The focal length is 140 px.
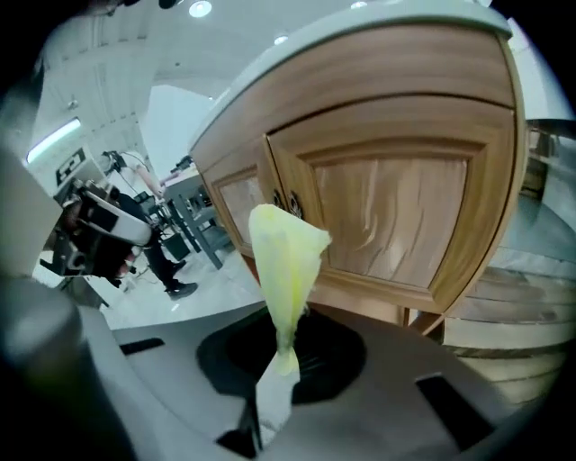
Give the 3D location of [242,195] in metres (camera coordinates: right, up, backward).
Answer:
(-0.096, 0.080, -0.277)

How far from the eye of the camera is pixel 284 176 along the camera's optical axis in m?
0.181

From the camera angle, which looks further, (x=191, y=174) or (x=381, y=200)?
(x=191, y=174)

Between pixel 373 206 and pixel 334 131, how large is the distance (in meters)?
0.091

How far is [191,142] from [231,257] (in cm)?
105.2

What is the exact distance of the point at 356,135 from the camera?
0.105 meters

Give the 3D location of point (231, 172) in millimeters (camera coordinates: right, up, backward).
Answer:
(-111, 121, -246)

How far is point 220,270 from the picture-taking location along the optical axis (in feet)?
3.482

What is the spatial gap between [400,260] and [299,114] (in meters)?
0.216

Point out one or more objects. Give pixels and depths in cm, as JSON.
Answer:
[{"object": "brown wooden cabinet", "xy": [387, 216], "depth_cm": 13.2}]

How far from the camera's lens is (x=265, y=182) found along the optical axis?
21.0cm

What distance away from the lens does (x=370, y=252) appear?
0.564 feet

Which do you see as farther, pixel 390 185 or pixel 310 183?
pixel 310 183

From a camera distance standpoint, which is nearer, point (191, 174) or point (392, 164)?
point (392, 164)

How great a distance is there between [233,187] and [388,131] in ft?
0.928

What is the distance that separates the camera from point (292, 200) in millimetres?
195

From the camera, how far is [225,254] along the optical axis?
1256 mm

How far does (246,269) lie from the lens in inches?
38.75
